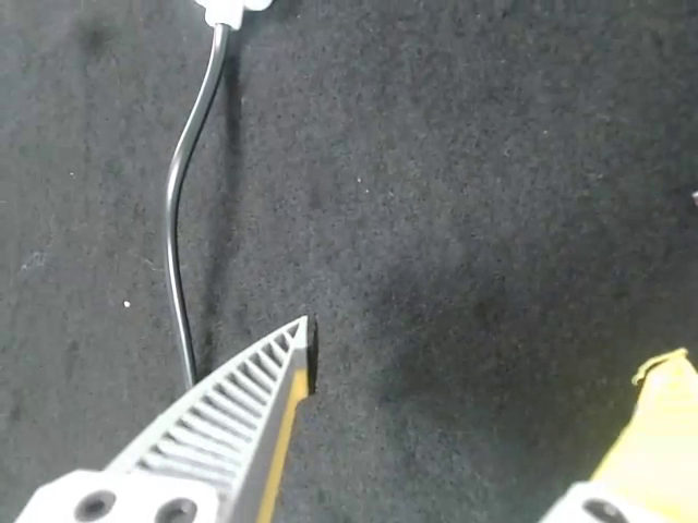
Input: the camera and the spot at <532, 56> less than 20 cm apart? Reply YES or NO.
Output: YES
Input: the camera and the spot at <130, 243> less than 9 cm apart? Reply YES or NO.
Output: NO
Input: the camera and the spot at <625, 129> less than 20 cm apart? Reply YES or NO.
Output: YES
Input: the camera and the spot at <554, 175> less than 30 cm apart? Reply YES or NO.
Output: YES
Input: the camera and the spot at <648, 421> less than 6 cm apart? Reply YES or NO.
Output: NO
